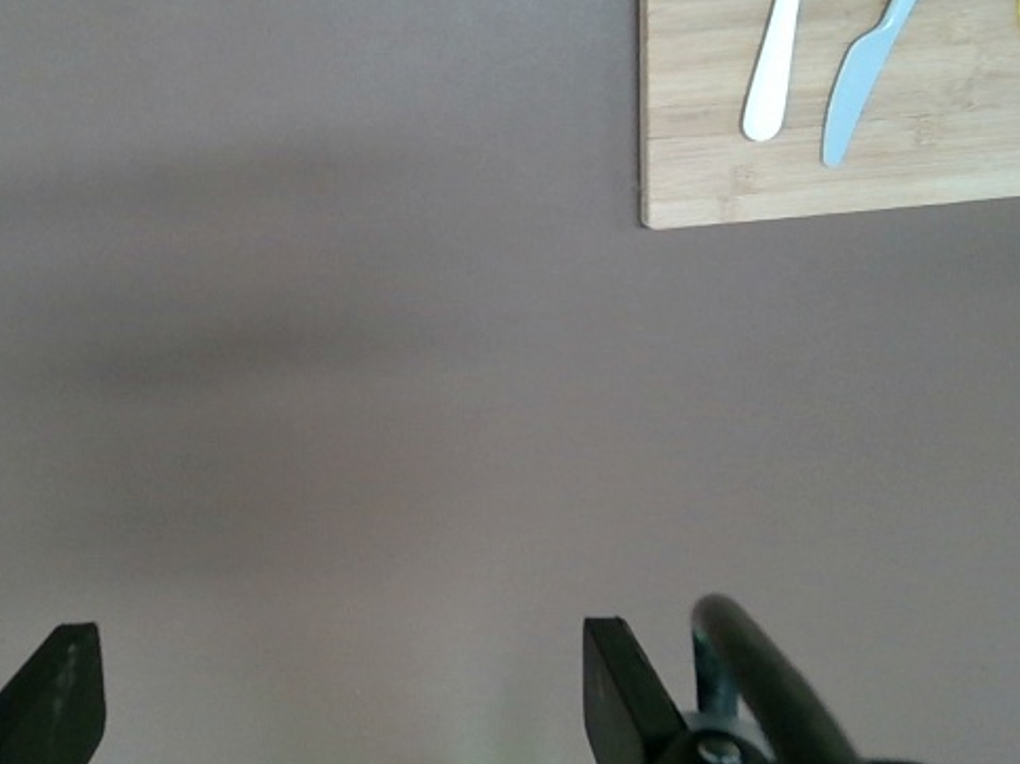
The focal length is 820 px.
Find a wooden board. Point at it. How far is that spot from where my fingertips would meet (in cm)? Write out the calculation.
Where the fingertips would meet: pixel (341, 632), depth ≈ 16.4 cm
Wooden board: pixel (966, 115), depth ≈ 48.3 cm
Ahead = object depth - fingertip depth = 48.3 - 16.4 = 31.9 cm
Right of the fingertips ≈ 35.1 cm
Down from the fingertips ≈ -19.1 cm
Distance = sqrt(ahead^2 + right^2 + down^2) = sqrt(31.9^2 + 35.1^2 + (-19.1)^2) = 51.1 cm
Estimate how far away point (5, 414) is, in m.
0.550
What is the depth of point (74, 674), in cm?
13.7
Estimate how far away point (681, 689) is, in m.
0.626
